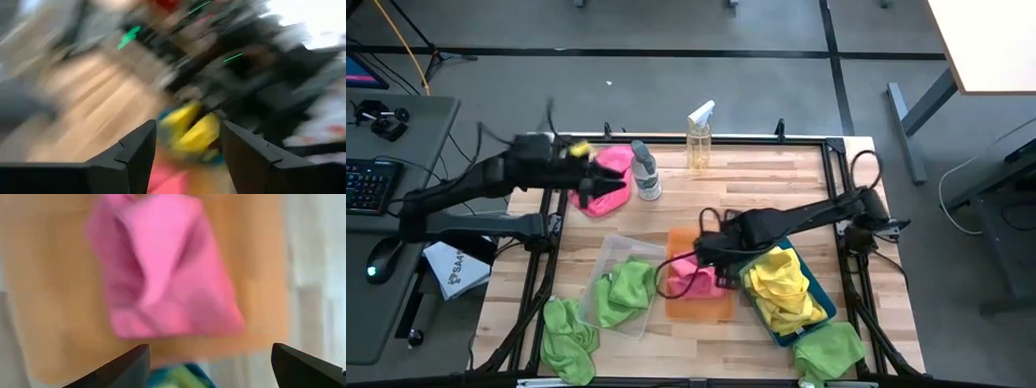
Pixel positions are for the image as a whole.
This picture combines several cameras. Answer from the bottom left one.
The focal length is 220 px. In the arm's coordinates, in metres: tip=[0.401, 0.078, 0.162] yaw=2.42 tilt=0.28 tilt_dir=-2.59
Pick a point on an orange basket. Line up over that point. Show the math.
Orange basket: pixel (48, 289)
Spot straight below the gripper: (191, 319)
Gap right in the picture ~ -0.167 m
Gap up in the picture ~ 0.037 m
Picture right, in the arm's axes = (cos(yaw), sin(yaw)) = (cos(2.42), sin(2.42)) = (-0.751, 0.661)
Picture up, in the arm's axes = (-sin(yaw), cos(yaw)) = (-0.661, -0.751)
Move = gap right * picture right + gap up * picture up = -0.167 * (-0.751, 0.661) + 0.037 * (-0.661, -0.751) = (0.101, -0.138) m
Target = tip + move = (0.401, 0.078) + (0.101, -0.138) = (0.502, -0.060) m
Length of the move = sqrt(0.101**2 + (-0.138)**2) = 0.171 m
Lined up to begin with (within 0.02 m)? 0.171 >= 0.02, so no
